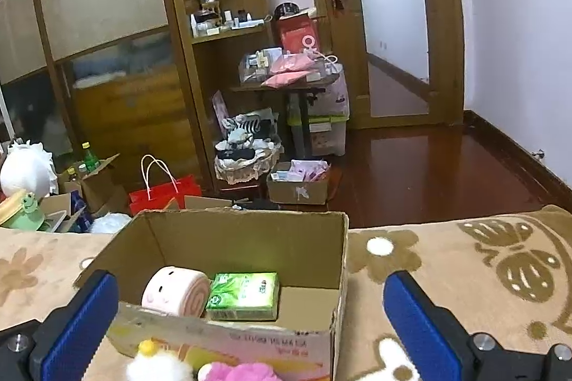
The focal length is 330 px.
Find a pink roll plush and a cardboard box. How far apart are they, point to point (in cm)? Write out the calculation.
Pink roll plush: pixel (175, 290), depth ≈ 32.6 cm
Cardboard box: pixel (322, 353), depth ≈ 20.2 cm
Offset across the image ≈ 13.0 cm
Depth offset = 32.6 − 20.2 = 12.4 cm
Straight-line distance = √(offset across the image² + depth offset²) = √(13.0² + 12.4²) = 18.0 cm
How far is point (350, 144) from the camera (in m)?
1.789
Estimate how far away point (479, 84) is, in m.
1.574
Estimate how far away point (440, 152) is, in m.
1.569
